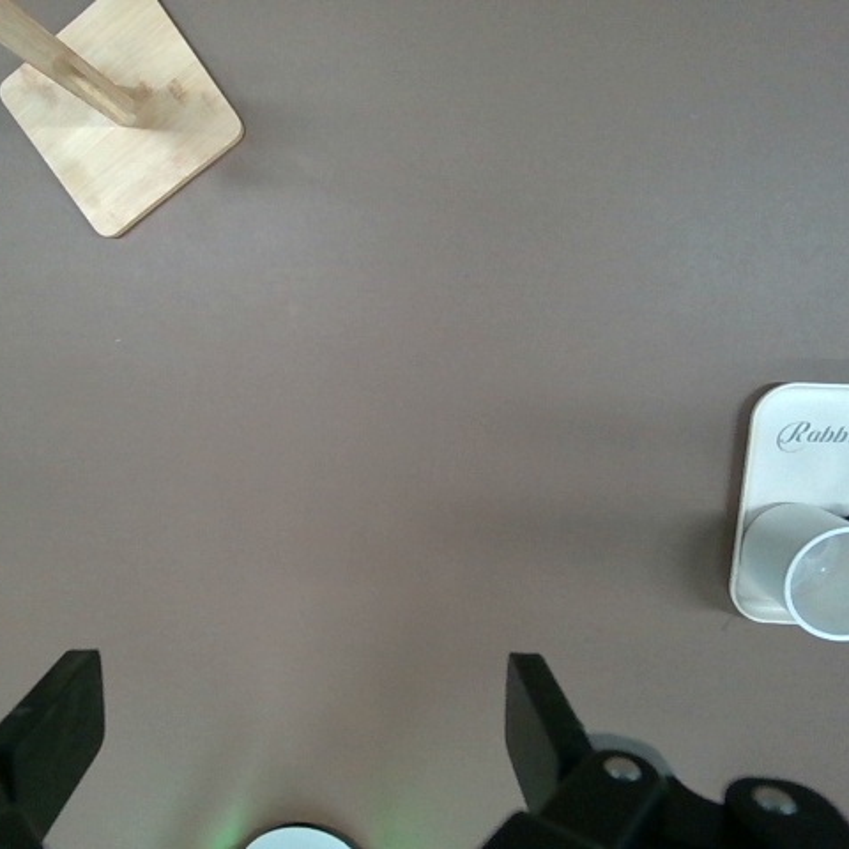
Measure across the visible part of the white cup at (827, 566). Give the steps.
Physical size ~ 9.3 cm
Opposite edges: (803, 626), (846, 520)
Size in the image = sqrt((846 - 803)**2 + (626 - 520)**2) = 114 px
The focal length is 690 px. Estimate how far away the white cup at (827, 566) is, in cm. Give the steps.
Distance from the camera = focal length * physical size / size in the image = 690 * 9.3 / 114 = 56.3 cm
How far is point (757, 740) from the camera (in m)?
0.65
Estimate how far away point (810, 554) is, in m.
0.61
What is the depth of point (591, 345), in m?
0.60
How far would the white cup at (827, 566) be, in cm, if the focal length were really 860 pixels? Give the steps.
Distance from the camera = focal length * physical size / size in the image = 860 * 9.3 / 114 = 70.2 cm
